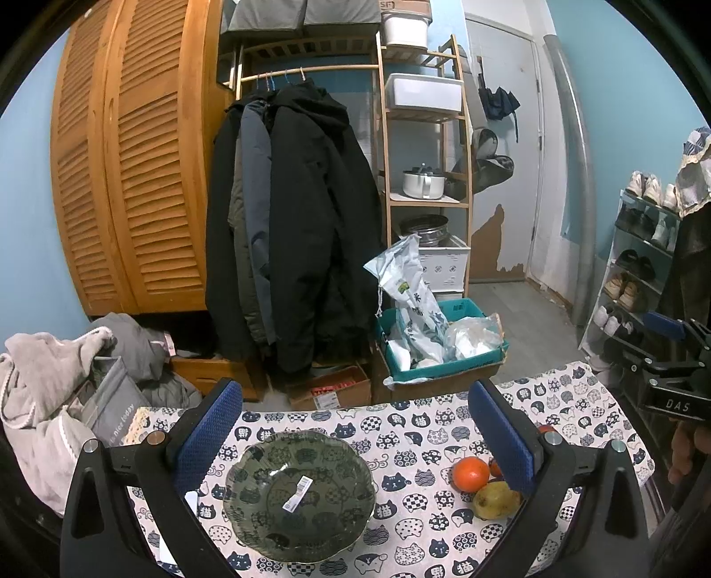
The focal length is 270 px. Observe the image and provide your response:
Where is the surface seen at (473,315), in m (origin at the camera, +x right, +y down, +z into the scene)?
(0.409, 0.053, 0.864)

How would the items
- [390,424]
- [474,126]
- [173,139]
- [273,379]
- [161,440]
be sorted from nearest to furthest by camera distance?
[161,440] → [390,424] → [173,139] → [474,126] → [273,379]

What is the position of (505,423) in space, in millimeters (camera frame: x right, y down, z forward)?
(52, 42, 76)

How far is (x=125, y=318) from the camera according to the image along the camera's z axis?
68.1cm

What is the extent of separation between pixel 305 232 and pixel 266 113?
0.35m

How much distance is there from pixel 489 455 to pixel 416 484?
16.3 cm

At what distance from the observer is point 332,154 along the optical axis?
618 mm

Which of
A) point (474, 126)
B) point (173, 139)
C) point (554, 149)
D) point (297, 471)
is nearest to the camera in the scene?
point (297, 471)

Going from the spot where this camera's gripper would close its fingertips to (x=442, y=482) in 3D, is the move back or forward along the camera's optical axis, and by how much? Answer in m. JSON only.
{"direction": "forward", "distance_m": 0.240}

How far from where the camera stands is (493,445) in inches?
3.17

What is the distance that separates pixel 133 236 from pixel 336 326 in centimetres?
71.3

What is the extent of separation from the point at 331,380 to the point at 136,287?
2.496ft

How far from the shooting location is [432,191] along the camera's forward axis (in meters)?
0.83

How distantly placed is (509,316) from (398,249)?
46.03 inches

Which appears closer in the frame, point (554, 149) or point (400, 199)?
point (400, 199)

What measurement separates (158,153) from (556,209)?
2.18 metres

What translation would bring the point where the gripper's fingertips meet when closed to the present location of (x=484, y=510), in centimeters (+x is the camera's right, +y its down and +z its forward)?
(19.7, 28.2, 15.3)

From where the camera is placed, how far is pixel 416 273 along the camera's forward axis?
0.78 meters

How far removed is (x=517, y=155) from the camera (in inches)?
55.80

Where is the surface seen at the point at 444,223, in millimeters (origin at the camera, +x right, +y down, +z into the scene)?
(341, -288, 957)

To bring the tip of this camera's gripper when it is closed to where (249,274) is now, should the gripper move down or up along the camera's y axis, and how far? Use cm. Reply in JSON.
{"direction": "up", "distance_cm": 9.8}

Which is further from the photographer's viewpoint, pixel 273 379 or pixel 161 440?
pixel 273 379

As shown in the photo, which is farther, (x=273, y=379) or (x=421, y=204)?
(x=273, y=379)

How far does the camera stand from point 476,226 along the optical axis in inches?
65.51

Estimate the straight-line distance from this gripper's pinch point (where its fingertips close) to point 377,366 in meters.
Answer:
0.71

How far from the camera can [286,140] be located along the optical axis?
1.801ft

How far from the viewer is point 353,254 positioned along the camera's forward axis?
2.266 ft
